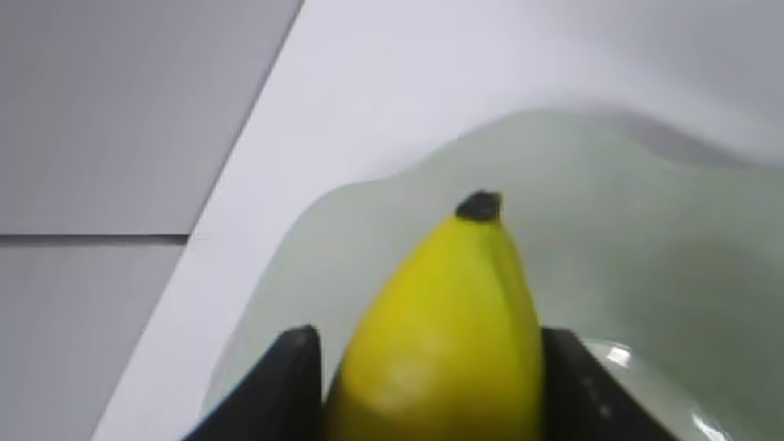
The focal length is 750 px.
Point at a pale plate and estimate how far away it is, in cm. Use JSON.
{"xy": [685, 302], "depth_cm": 21.5}
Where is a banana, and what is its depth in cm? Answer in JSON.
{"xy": [434, 411], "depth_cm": 9.6}
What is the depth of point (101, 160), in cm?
26.1
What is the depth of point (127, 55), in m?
0.25
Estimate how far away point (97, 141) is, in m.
0.26
